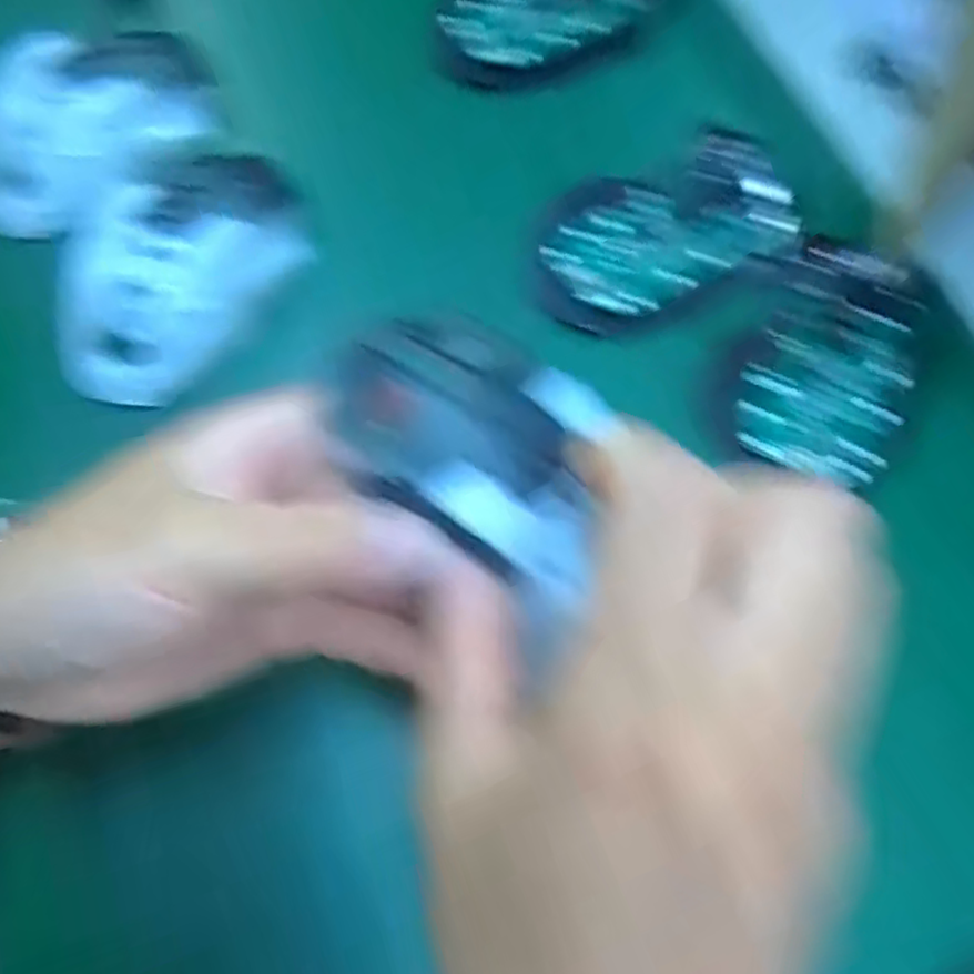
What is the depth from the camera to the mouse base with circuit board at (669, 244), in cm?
32.1
